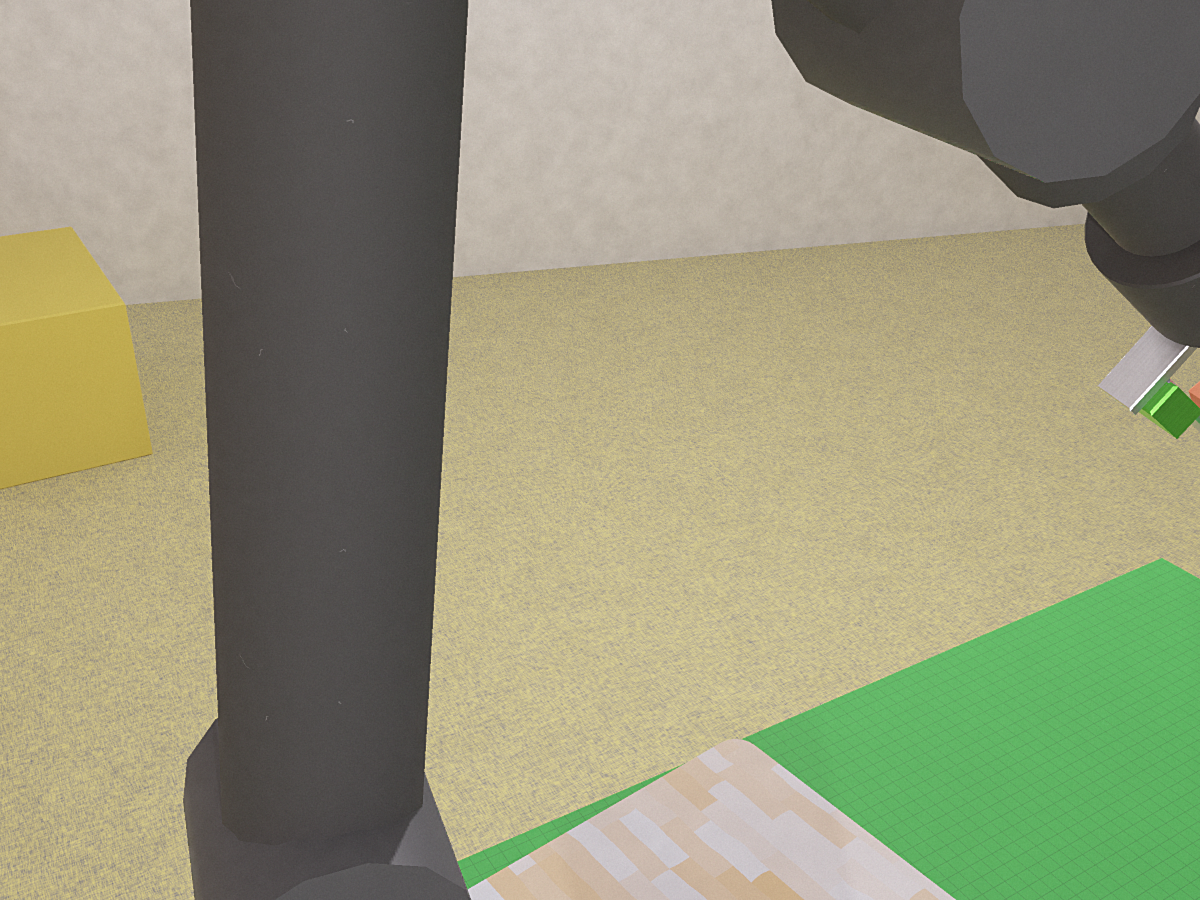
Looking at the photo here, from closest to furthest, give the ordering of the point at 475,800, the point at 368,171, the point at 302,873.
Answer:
the point at 368,171 < the point at 302,873 < the point at 475,800

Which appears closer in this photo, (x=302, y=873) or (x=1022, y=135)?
(x=1022, y=135)

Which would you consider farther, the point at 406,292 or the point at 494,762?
the point at 494,762

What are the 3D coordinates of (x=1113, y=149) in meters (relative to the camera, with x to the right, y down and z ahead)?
(0.141, -0.083, 0.332)

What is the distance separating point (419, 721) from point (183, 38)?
3106mm

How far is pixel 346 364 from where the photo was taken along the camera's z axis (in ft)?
1.06

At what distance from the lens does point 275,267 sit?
1.017ft

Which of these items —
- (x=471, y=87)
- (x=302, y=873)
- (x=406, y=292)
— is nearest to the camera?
(x=406, y=292)

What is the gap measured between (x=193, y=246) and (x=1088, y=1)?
3330 millimetres

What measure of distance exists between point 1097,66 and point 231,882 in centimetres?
35.8

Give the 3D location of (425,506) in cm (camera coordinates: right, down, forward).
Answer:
(-5.3, 1.7, 36.5)

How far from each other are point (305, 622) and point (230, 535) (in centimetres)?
3.4

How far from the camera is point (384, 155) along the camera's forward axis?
11.90 inches

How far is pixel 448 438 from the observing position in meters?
2.71

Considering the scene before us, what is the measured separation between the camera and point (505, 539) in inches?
92.19

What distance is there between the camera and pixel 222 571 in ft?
1.20

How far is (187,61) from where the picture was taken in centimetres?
313.7

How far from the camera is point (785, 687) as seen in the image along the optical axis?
6.439 ft

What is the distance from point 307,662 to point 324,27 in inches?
7.23

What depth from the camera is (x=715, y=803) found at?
681 mm

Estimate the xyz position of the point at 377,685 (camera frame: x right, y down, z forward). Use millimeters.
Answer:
(-69, 73, 376)

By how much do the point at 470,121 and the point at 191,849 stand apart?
3167 mm
